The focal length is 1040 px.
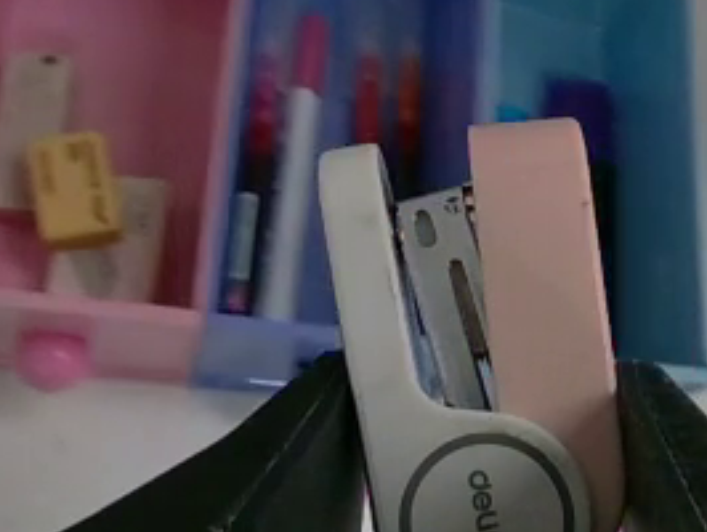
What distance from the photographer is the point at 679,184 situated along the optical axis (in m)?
0.331

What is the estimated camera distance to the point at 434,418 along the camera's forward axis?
0.130 meters

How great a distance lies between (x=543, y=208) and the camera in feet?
0.437

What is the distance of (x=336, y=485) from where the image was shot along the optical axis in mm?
118

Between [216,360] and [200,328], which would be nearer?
[200,328]

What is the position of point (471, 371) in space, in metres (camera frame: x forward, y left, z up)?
(0.135, -0.016, -0.014)

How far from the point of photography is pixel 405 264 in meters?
0.140

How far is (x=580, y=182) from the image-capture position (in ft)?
0.438

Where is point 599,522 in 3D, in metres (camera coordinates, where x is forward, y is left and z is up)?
(0.126, -0.030, -0.032)

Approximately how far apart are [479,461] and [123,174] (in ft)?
0.822

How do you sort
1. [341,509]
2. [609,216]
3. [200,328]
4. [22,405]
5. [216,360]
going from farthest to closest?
[609,216] > [22,405] > [216,360] > [200,328] > [341,509]

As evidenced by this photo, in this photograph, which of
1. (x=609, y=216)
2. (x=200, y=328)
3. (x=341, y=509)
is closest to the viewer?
(x=341, y=509)

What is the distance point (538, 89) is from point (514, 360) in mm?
282

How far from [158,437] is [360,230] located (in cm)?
21.5

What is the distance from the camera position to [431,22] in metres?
0.381

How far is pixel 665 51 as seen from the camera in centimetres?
35.2

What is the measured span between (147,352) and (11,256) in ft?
0.212

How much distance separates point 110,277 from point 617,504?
8.99 inches

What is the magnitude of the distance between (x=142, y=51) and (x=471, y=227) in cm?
25.7

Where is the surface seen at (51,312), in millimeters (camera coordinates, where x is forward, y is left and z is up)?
(271, 73, -11)

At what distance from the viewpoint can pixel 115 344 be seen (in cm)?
29.8

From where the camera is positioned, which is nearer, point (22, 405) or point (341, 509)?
point (341, 509)

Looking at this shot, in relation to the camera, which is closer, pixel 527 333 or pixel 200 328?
pixel 527 333
